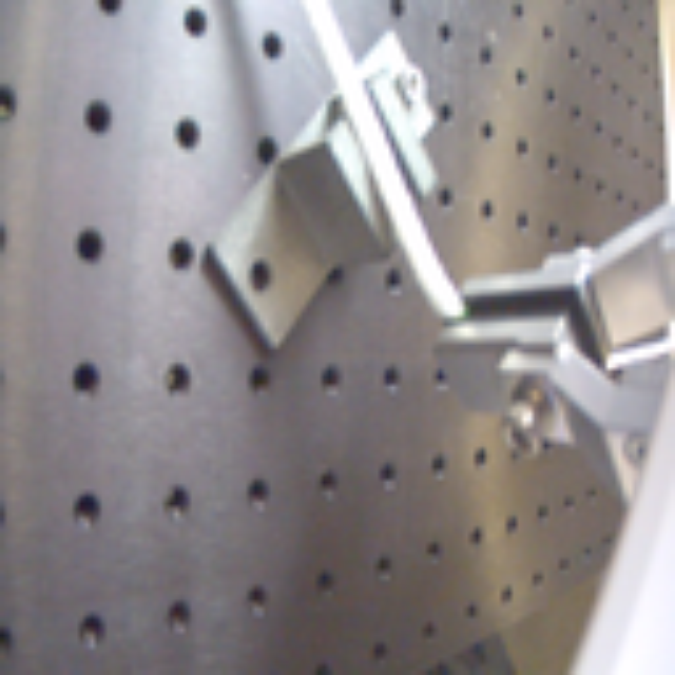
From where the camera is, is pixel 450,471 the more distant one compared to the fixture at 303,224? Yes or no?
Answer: yes
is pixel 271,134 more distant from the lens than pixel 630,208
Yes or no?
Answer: no
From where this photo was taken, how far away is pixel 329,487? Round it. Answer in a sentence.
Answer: In this image, the depth of pixel 329,487 is roughly 7 in.
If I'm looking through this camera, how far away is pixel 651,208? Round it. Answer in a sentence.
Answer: Pixel 651,208 lies at roughly 13 in from the camera.
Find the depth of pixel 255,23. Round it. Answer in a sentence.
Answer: Measured from the camera, pixel 255,23 is 6 in away.
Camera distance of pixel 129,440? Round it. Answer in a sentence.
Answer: Judging by eye, pixel 129,440 is 5 in from the camera.
